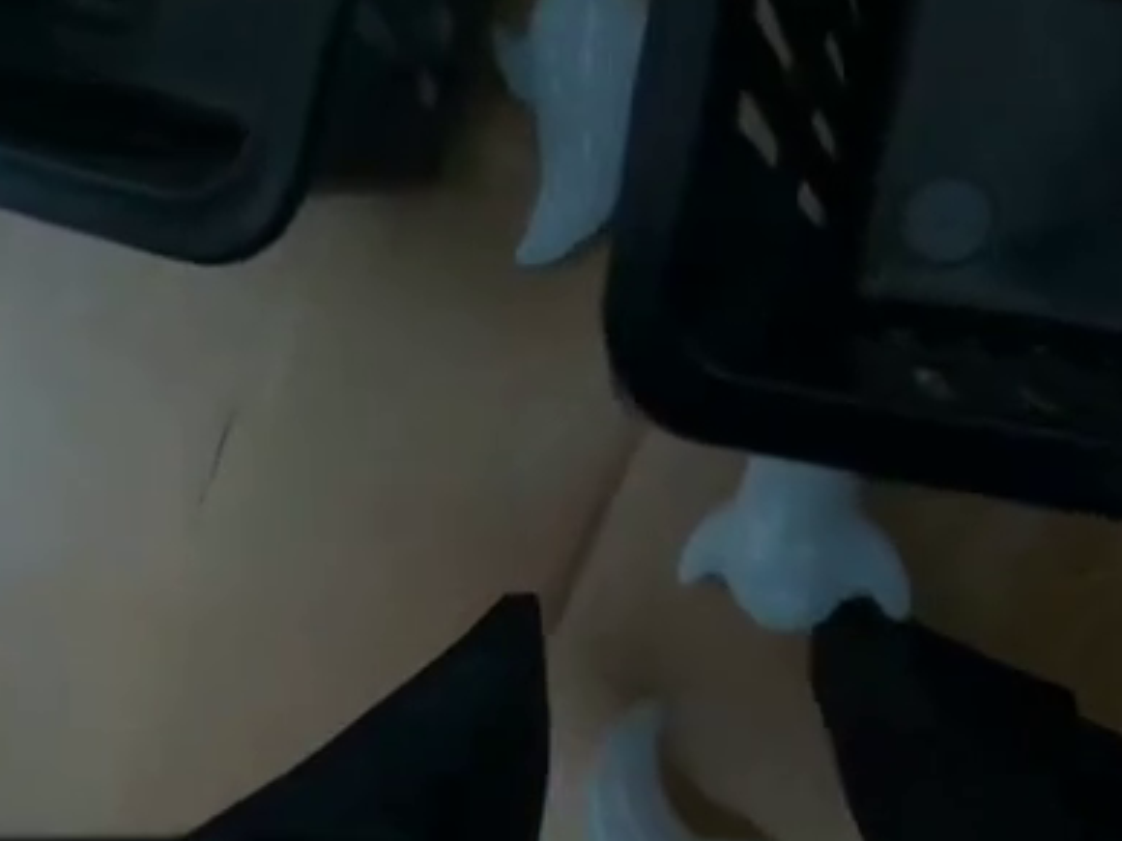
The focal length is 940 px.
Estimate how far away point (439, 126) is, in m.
0.112
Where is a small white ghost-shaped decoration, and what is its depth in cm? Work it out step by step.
Location: (790, 543)
Edge pixels: (688, 545), (891, 545)
Apparent span = 891 − 688 = 203 px
True span ≈ 2.3 cm
Distance from the camera = focal length × true span ÷ apparent span = 940 × 2.3 ÷ 203 = 10.7 cm
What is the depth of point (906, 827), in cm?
8.3
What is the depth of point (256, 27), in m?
0.114
